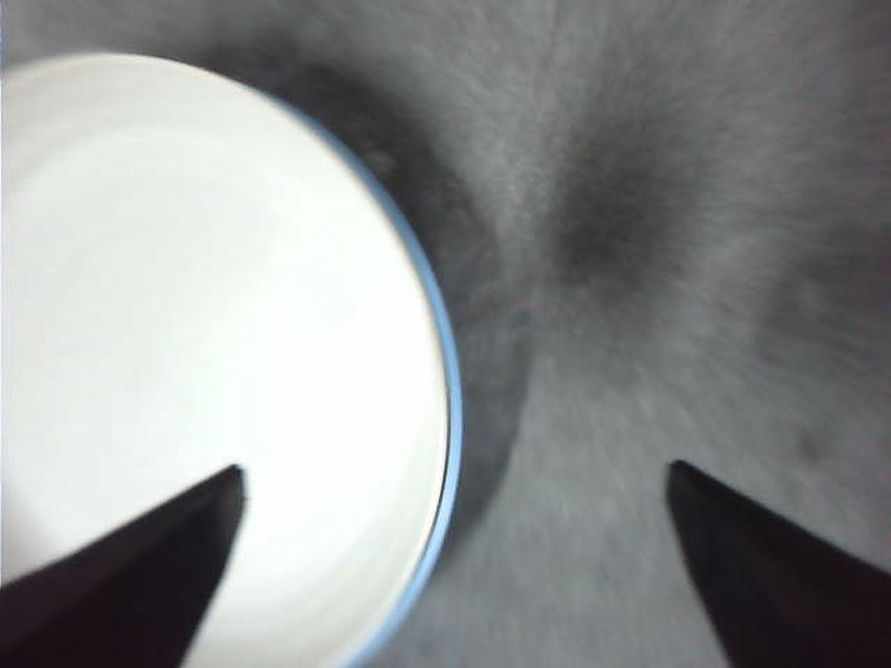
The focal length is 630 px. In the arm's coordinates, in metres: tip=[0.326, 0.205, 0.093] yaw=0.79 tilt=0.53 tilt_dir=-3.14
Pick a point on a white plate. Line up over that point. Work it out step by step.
White plate: pixel (209, 319)
Going straight down, the gripper lands at: (538, 435)
Offset right in the picture: about -0.102 m
Offset up in the picture: about 0.032 m
Picture right, in the arm's axes = (cos(yaw), sin(yaw)) = (cos(0.79), sin(0.79)) = (0.704, 0.710)
Picture up, in the arm's axes = (-sin(yaw), cos(yaw)) = (-0.710, 0.704)
Move = offset right * picture right + offset up * picture up = -0.102 * (0.704, 0.710) + 0.032 * (-0.710, 0.704) = (-0.095, -0.050) m
New position = tip + move = (0.326, 0.205) + (-0.095, -0.050) = (0.231, 0.155) m
Length of the move = sqrt((-0.095)^2 + (-0.050)^2) = 0.107 m
Lined up before moving (within 0.02 m)? 0.107 >= 0.02, so no
